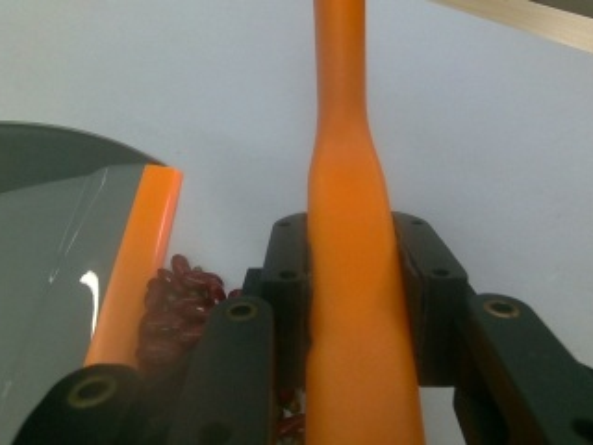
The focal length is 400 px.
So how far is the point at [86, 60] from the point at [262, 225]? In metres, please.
~0.167 meters
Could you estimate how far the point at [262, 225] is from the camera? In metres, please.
~0.180 meters
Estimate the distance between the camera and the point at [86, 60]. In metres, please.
~0.250 meters
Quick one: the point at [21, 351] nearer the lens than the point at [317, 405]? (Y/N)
N
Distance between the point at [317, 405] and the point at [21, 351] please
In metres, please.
~0.122 meters
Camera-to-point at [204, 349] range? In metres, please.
~0.062 meters
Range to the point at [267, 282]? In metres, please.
~0.079 meters
